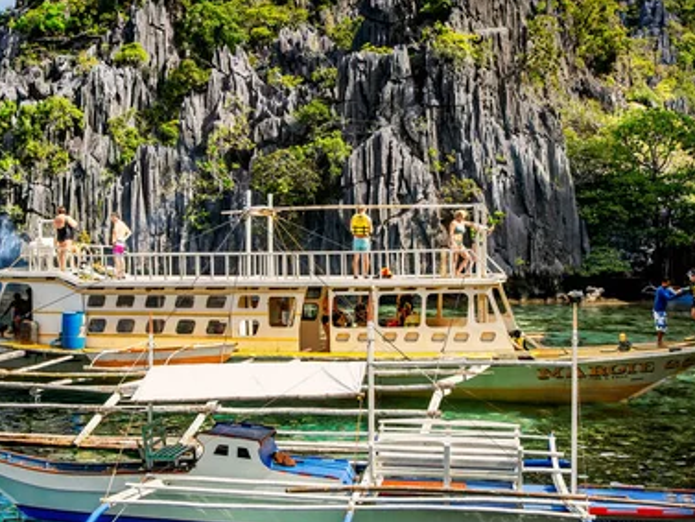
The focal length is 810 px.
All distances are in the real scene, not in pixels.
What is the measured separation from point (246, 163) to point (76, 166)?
1752 cm

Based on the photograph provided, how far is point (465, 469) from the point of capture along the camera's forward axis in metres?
13.6

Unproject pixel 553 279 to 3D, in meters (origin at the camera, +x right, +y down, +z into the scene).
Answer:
(14.36, 1.30, 58.03)

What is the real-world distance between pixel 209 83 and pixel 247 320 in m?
54.5

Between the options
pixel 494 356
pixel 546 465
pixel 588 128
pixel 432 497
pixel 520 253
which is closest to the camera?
pixel 432 497

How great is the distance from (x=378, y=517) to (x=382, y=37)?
216 ft

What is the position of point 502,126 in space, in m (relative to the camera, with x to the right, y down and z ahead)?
(11.50, -10.05, 62.01)

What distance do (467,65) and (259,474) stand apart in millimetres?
53256

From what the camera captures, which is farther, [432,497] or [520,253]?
[520,253]

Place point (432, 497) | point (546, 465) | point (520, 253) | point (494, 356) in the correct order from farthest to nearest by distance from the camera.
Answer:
point (520, 253) → point (494, 356) → point (546, 465) → point (432, 497)

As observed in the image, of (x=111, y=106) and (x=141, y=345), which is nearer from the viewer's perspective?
(x=141, y=345)

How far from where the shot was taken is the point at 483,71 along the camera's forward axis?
207 feet

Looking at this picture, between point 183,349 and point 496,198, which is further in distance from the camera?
point 496,198

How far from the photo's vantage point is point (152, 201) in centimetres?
7027

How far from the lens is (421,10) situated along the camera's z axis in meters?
72.8

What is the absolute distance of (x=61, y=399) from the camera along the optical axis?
24587mm

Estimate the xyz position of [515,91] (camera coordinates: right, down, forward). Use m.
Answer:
(12.73, -12.94, 63.48)

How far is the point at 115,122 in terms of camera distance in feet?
251

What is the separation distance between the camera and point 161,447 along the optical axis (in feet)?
51.8

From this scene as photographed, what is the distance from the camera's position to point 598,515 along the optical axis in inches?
513

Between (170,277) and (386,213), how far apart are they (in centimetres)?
3496

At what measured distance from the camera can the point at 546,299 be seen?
2258 inches

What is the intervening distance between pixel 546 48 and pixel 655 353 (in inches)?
2099
